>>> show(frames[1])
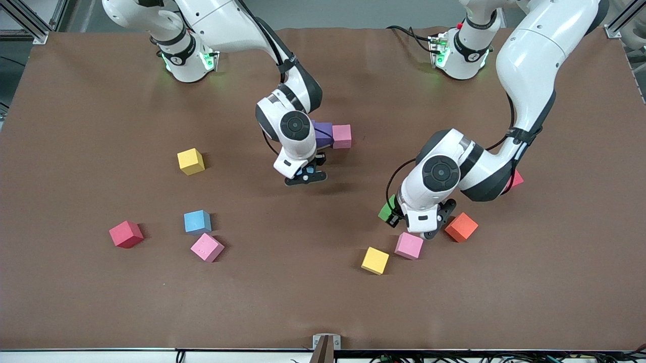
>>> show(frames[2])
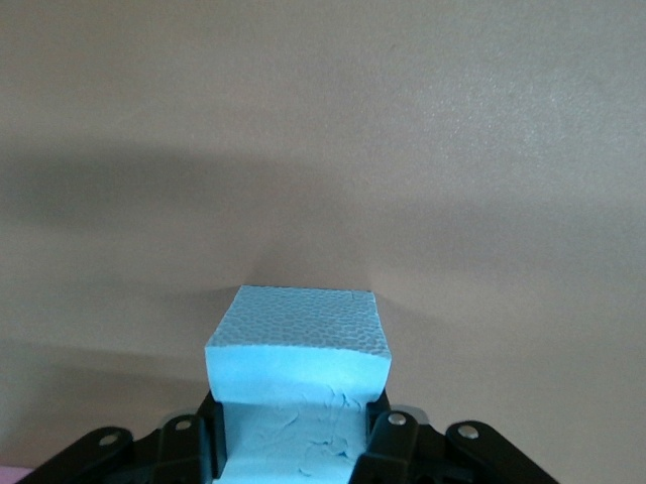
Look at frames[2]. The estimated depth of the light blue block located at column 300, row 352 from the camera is 119 mm.
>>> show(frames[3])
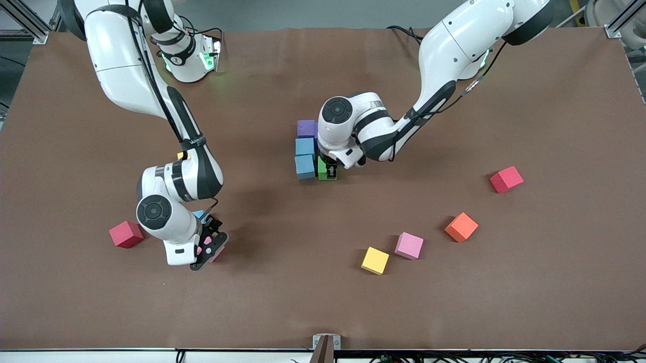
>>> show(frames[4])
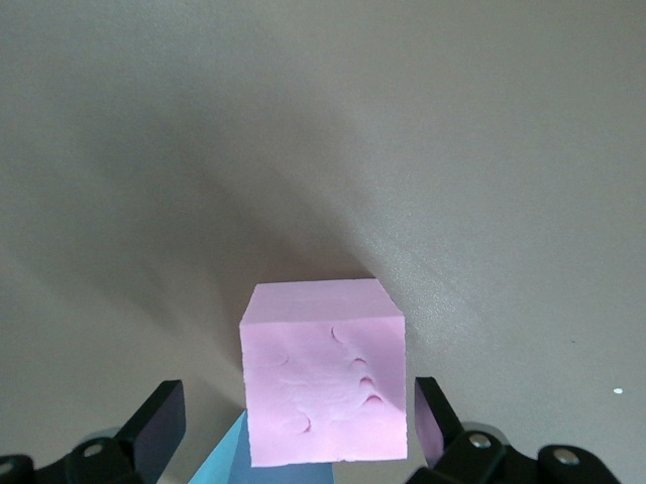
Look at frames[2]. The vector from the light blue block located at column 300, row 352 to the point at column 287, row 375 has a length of 9 mm.
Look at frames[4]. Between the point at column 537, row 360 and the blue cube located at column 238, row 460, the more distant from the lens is the point at column 537, row 360.
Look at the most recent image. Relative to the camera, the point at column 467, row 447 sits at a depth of 101 mm.
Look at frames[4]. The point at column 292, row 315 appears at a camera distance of 152 mm.
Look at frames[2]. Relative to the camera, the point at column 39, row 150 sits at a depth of 164 mm.
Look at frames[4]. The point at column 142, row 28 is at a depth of 179 mm.
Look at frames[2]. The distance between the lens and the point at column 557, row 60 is 155 mm.
